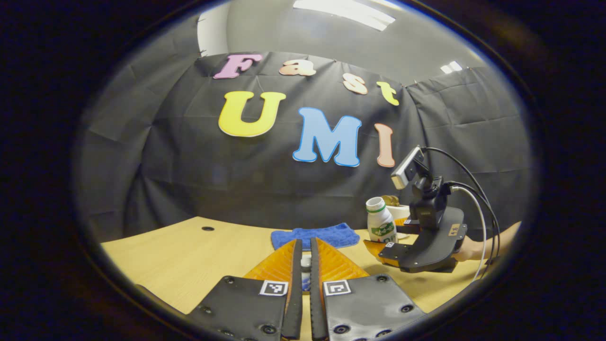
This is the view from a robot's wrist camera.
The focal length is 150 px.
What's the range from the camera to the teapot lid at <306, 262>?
The teapot lid at <306, 262> sits about 97 mm away.
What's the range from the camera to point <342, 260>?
Point <342, 260> sits about 92 mm away.
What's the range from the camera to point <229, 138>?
Point <229, 138> sits about 672 mm away.
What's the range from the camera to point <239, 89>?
Point <239, 89> sits about 709 mm away.
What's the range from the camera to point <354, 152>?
Point <354, 152> sits about 790 mm away.
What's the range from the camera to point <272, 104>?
Point <272, 104> sits about 734 mm away.
